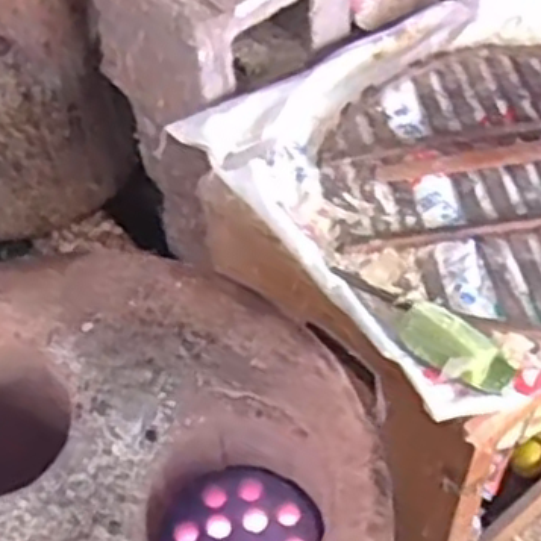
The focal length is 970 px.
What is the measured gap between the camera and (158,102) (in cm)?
105.1

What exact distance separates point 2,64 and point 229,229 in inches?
13.17

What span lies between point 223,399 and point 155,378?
4.5 centimetres

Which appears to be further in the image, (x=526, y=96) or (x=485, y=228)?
(x=526, y=96)

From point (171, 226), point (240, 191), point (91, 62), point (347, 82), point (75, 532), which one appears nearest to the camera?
point (75, 532)

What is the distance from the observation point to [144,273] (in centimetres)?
63.9

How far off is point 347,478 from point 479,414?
0.224 meters

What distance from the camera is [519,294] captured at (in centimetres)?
82.7

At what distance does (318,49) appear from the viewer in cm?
104.1

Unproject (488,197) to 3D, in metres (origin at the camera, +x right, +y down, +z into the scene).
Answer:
(0.202, -0.068, 0.896)

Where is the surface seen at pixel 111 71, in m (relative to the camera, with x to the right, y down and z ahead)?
(-0.181, -0.225, 1.090)

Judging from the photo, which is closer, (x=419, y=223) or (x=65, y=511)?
(x=65, y=511)

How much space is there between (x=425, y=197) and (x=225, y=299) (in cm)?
33.2

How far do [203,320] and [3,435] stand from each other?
0.203 meters

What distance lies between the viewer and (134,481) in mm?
579

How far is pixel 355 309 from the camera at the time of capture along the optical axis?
0.811 metres

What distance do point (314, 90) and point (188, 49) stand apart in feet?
0.456

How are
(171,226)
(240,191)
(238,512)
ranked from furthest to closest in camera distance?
(171,226) → (240,191) → (238,512)

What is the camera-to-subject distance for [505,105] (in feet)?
3.158

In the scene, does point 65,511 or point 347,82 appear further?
point 347,82

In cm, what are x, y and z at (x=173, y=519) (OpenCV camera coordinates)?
(-6.3, 16.0, 62.8)

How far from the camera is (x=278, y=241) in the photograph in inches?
34.09

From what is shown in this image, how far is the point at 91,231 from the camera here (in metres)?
1.288
